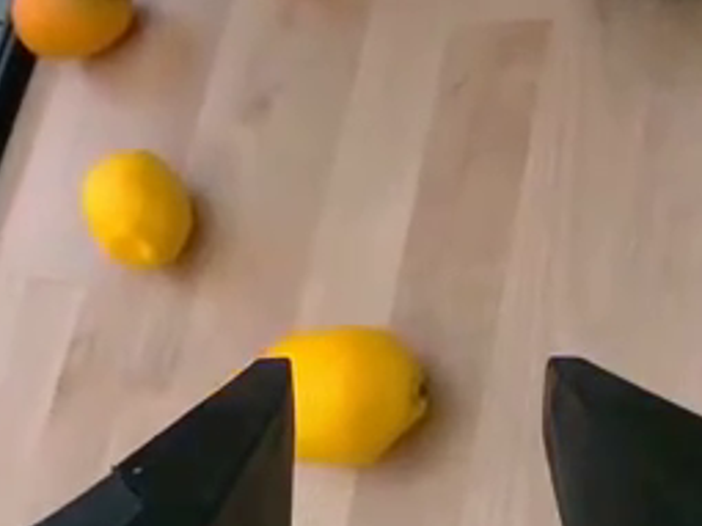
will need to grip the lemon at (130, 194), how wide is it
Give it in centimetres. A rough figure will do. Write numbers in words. five centimetres
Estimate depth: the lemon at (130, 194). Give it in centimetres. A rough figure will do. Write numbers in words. forty-two centimetres
